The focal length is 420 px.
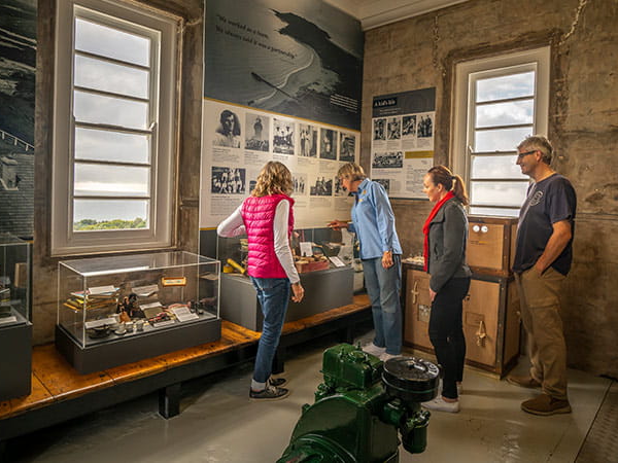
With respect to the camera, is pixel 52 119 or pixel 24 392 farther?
pixel 52 119

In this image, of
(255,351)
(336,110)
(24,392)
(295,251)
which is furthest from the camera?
(336,110)

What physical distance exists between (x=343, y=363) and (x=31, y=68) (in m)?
3.09

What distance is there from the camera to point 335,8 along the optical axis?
217 inches

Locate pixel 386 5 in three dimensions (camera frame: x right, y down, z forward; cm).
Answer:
(103, -298, 554)

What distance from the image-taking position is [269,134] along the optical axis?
4795 millimetres

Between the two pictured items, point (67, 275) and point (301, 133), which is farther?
point (301, 133)

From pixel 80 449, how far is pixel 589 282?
457 cm

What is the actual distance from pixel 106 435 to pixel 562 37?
17.7 ft

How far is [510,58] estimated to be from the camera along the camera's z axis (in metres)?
4.69

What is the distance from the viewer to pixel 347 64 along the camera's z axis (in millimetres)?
5772

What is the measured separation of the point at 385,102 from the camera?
578 cm

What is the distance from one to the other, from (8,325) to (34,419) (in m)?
0.57

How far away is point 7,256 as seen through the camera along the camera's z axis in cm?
267

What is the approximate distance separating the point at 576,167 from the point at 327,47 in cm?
325

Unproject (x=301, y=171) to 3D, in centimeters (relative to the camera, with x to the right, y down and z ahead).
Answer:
(-9, -75, 527)

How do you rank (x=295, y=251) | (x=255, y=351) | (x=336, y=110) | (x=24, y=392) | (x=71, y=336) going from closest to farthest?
(x=24, y=392), (x=71, y=336), (x=255, y=351), (x=295, y=251), (x=336, y=110)

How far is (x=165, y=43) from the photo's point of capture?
154 inches

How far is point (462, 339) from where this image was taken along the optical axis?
3264mm

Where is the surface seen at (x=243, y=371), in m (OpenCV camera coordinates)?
(-0.61, 1.32, 3.95)

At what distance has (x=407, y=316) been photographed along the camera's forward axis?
4.61m

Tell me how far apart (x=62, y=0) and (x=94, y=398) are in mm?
2960
